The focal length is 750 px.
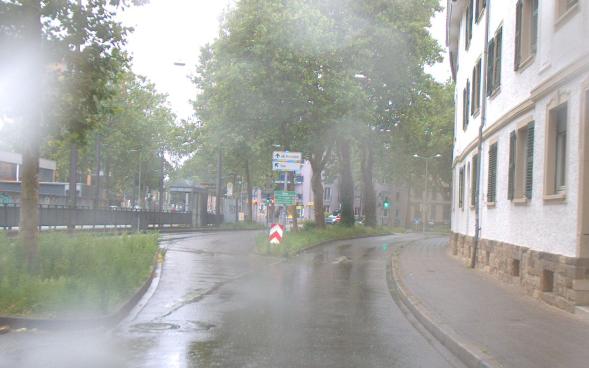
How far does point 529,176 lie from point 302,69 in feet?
75.7

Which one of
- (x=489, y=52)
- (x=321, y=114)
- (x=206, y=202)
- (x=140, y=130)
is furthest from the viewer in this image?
(x=140, y=130)

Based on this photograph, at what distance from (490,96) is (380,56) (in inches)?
1093

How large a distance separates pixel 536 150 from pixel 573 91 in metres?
2.43

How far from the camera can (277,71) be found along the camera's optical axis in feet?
123

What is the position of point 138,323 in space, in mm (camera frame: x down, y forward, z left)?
(1830, 10294, 2138)

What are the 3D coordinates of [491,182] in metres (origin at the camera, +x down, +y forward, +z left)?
(-0.04, 21.18, -5.53)

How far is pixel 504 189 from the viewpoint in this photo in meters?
19.2

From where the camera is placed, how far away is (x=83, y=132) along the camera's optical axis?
14898mm

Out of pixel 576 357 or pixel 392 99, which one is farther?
pixel 392 99

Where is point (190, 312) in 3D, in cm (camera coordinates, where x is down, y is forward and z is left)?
(190, 1168, 161)

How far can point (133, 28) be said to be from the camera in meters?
15.0

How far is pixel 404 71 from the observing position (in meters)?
50.1

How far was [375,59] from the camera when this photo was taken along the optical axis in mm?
48929

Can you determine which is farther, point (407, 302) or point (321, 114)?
point (321, 114)

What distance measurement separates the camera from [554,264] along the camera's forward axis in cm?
1310

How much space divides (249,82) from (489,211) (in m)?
16.9

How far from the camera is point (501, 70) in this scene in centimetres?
1996

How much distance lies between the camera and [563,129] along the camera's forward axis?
1377cm

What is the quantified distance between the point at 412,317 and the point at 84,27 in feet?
27.8

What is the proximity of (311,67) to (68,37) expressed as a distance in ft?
95.8

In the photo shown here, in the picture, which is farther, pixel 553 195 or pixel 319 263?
pixel 319 263

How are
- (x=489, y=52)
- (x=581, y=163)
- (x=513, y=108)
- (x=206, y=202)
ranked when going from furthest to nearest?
(x=206, y=202) > (x=489, y=52) > (x=513, y=108) > (x=581, y=163)
